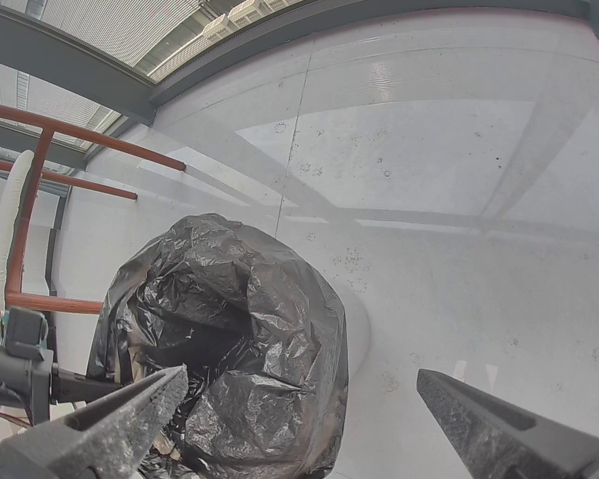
Question: how far is the spot at (120, 122) from the spot at (464, 300) in real life
I need it in cm. Round it. Digits only.
Answer: 159

Question: Which object, the spot at (345, 89) or the spot at (498, 270), has more distance to the camera?
Answer: spot at (345, 89)

Question: what is distance of the spot at (512, 153) to the camera
I need it in cm. Round it. Digits only.
Answer: 27

Question: Calculate the distance from the spot at (472, 156) to the spot at (498, 270). I need it in cm. Round it. Digits only.
Answer: 17

Question: how far away is the spot at (464, 300) from the camera in this shot
I need it in cm. Round it. Digits only.
Answer: 28

Question: Is distance camera to the spot at (472, 156) smaller than 44 centimeters? Reply YES or NO.
Answer: YES

Question: What's nearer the camera in this picture, the spot at (120, 122) or the spot at (449, 450)?
Answer: spot at (449, 450)

